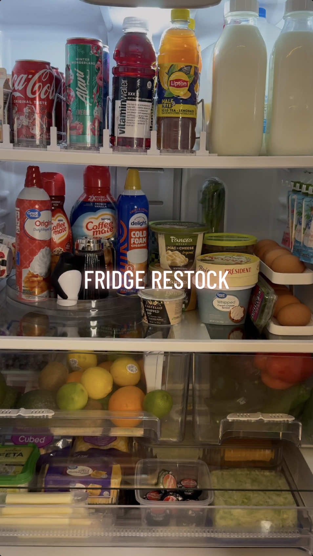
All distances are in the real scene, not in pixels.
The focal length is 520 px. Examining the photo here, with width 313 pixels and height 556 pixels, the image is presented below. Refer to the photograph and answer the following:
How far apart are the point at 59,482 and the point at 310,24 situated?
1.07m

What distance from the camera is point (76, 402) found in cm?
113

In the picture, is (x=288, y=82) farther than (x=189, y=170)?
No

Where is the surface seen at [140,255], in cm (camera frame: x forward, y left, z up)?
(123, 4, 5)

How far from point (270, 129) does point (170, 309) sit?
1.42 ft

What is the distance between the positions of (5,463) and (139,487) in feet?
0.96

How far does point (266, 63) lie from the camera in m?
1.05

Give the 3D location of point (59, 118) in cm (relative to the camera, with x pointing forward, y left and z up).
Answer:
(117, 22, 36)

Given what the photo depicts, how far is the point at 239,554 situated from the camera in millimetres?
1053

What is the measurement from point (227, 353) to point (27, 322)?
0.45 metres

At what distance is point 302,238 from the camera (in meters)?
1.18

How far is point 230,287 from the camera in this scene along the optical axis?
45.0 inches

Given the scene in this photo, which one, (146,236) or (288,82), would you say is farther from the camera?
(146,236)

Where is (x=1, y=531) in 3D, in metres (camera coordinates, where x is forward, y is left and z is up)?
(1.04, 0.31, -0.50)

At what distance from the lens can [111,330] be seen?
3.75ft

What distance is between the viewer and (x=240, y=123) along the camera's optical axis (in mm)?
1058

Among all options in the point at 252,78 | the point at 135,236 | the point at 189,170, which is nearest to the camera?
the point at 252,78

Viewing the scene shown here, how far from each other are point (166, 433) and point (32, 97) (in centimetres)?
78

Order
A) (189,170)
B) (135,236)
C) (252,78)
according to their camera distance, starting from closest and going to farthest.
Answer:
(252,78), (135,236), (189,170)

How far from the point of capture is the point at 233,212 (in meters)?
1.55

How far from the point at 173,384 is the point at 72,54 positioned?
2.37 feet

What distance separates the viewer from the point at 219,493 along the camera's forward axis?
1109mm

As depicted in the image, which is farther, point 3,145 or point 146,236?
point 146,236
